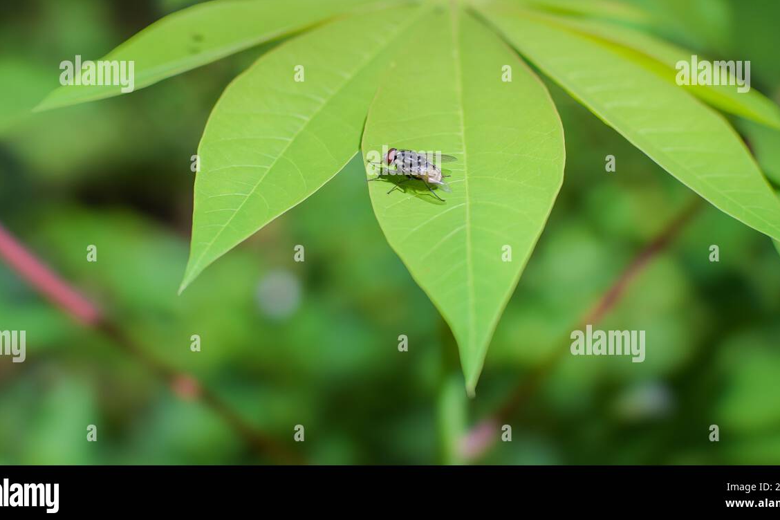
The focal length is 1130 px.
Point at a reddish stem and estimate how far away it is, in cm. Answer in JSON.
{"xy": [591, 315], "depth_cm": 18.3}
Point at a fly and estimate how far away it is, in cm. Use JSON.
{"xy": [416, 168], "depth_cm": 14.0}
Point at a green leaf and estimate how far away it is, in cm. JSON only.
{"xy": [244, 23], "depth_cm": 15.4}
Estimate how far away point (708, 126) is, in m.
0.14
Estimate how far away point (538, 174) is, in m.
0.13
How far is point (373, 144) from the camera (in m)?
0.13
